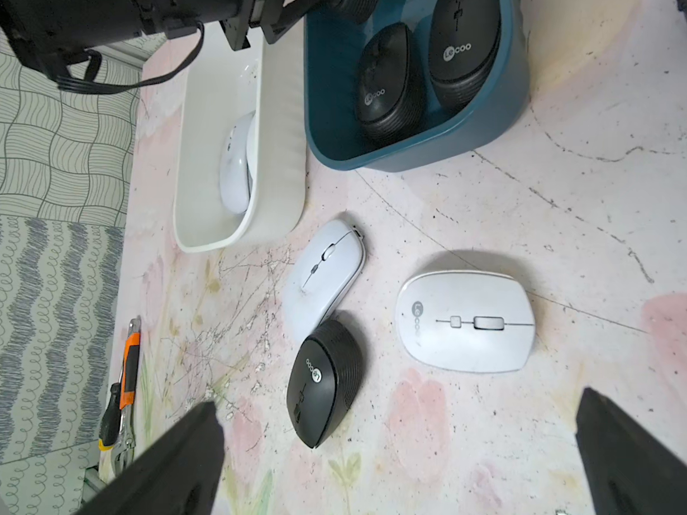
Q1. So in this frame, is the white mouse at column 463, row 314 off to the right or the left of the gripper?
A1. right

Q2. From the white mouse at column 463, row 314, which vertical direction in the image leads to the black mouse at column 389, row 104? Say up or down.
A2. up

